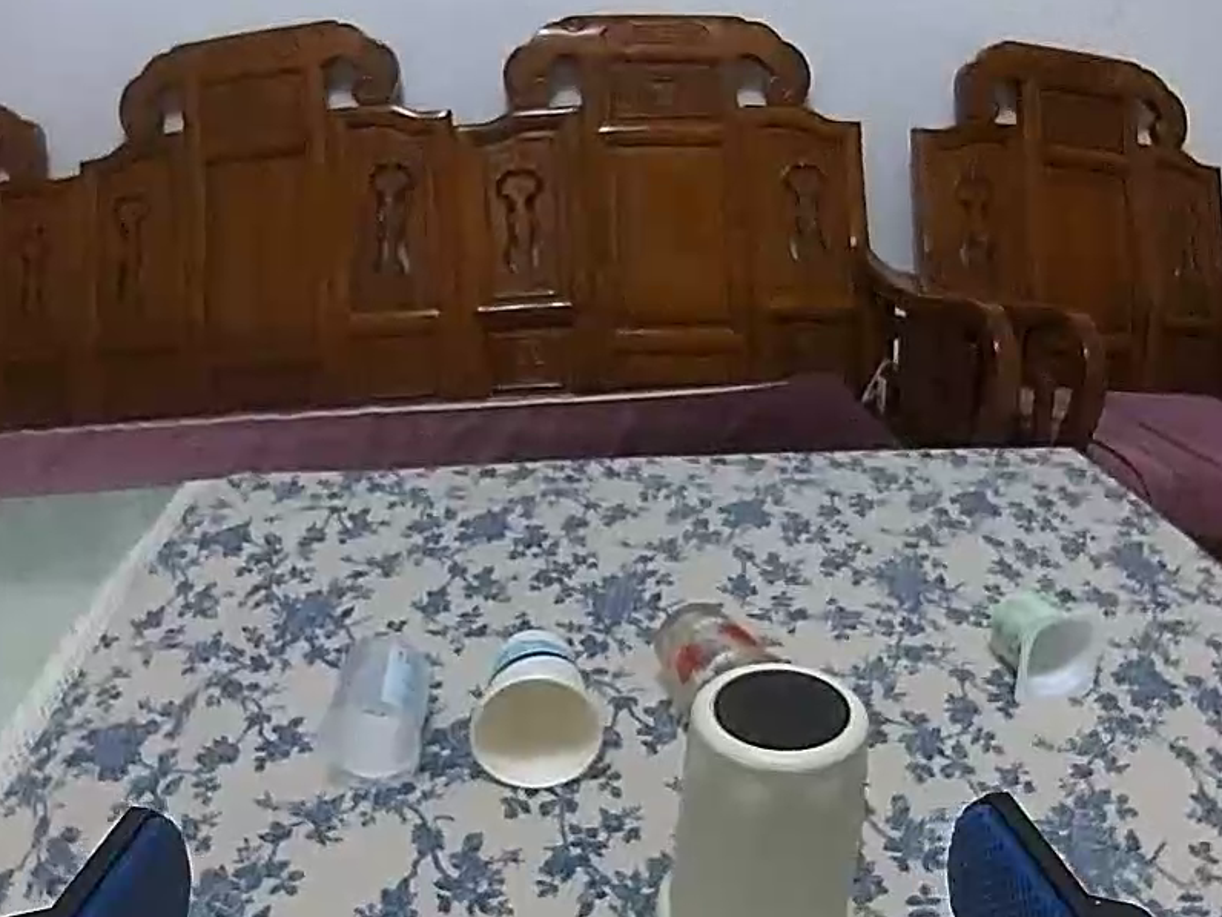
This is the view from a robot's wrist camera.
Q1. If a robot misplaced the small green-white cup at pixel (1047, 645) onto the white paper cup at pixel (538, 710)'s location, which direction in the image fixes it, left or right?
A1. right

Q2. Turning the photo upside down by flipping it top to bottom, on which side would the small green-white cup at pixel (1047, 645) appear, left or right?
A2. right

Q3. If a second camera were placed far out along the first camera's view direction, facing back at it, which object would it see as more distant, the small green-white cup at pixel (1047, 645) or the grey-beige cup at pixel (763, 840)?
A3. the grey-beige cup

Q4. Shifting the grey-beige cup at pixel (763, 840) which way, right or left in the camera view, would widen the horizontal gap between it and the white paper cup at pixel (538, 710)?
A4. right

Q5. Once the picture is rotated 180 degrees, which would have the smaller top-origin y pixel value, the grey-beige cup at pixel (763, 840) or the small green-white cup at pixel (1047, 645)?
A5. the grey-beige cup

